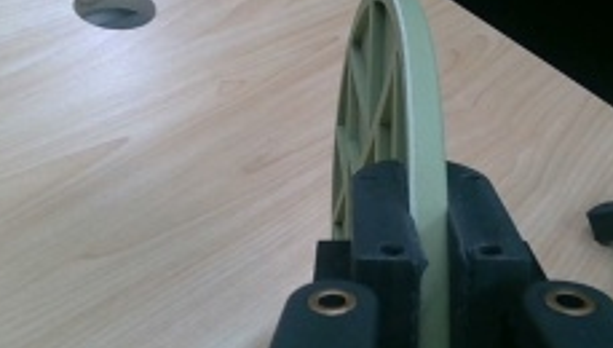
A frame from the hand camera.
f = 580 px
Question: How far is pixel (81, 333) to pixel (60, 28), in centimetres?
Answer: Looks like 20.3 cm.

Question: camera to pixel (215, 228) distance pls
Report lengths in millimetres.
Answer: Roughly 285 mm.

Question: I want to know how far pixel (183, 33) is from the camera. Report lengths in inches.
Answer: Estimated at 15.0 in.

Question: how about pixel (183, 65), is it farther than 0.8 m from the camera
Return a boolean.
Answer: false

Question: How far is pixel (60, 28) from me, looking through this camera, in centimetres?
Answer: I'd say 36.1 cm.

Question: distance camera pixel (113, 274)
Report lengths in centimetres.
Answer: That's 25.8 cm.

